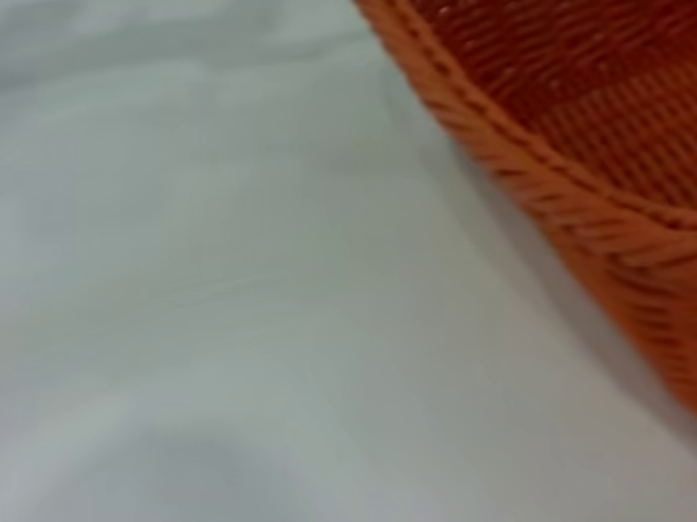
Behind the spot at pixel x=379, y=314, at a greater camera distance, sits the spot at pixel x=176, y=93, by 17.9 cm.
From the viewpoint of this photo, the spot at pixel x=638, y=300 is 26.1 cm away.
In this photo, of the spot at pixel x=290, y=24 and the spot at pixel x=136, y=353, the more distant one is the spot at pixel x=290, y=24.
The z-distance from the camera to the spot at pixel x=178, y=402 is 37.6 cm.
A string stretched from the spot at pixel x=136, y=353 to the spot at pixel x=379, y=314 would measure 8.2 cm.
